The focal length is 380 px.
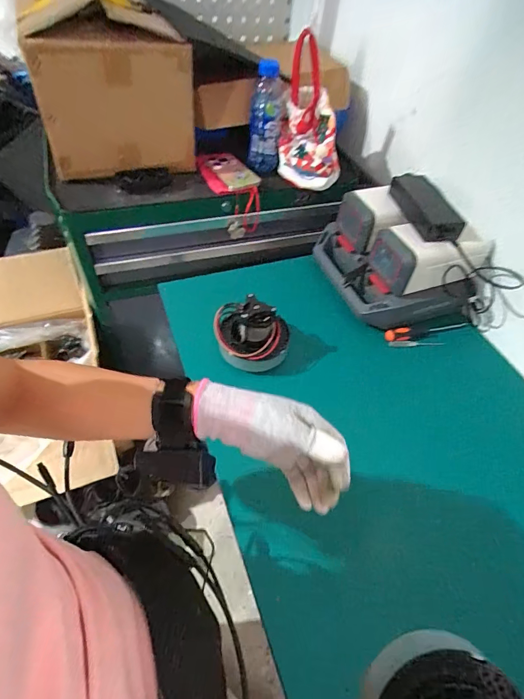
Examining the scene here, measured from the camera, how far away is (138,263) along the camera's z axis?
2.802 ft

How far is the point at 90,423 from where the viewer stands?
0.341 metres

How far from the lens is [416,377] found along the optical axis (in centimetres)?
72.9

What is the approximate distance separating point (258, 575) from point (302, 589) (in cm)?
6.0

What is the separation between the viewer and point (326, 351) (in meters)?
0.746

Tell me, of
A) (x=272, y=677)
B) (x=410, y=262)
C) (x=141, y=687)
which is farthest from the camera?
(x=272, y=677)

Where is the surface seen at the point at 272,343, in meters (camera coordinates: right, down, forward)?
(0.019, -0.010, 0.653)

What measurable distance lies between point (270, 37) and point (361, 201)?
0.600m

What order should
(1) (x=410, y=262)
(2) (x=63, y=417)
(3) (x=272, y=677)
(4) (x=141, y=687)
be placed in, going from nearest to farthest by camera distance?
(4) (x=141, y=687) < (2) (x=63, y=417) < (1) (x=410, y=262) < (3) (x=272, y=677)

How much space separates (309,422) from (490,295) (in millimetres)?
583

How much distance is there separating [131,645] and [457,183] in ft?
3.517

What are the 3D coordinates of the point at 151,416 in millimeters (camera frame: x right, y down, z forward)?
(-100, 61, 346)

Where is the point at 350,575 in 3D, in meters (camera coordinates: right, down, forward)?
(0.117, 0.299, 0.505)

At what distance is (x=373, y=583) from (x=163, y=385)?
0.398 meters

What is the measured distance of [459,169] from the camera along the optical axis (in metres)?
0.916

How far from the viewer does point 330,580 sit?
19.61 inches

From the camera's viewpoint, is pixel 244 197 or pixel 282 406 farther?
pixel 244 197

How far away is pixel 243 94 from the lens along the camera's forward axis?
752mm

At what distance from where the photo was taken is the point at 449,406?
0.710m

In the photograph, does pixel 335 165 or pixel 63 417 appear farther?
pixel 335 165

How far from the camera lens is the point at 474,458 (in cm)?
67.2

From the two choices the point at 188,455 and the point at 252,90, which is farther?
the point at 252,90

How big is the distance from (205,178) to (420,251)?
47.8 cm
